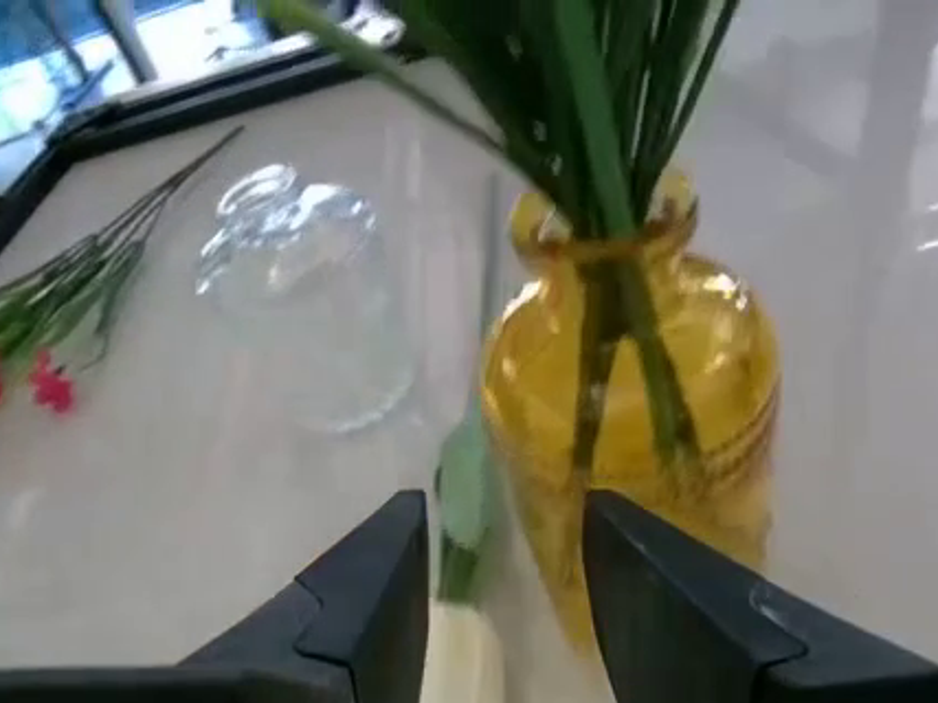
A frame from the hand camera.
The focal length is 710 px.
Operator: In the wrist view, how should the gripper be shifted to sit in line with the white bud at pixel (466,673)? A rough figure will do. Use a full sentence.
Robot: Before approaching the white bud at pixel (466,673), the arm must first move 0 cm left and 9 cm down.
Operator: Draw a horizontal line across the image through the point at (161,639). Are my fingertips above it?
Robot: Yes.
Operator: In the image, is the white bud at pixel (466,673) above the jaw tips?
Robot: No.
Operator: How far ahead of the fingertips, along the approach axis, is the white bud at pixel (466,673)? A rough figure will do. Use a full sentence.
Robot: Along where the gripper points, the separation between its tips and the white bud at pixel (466,673) is 7 cm.
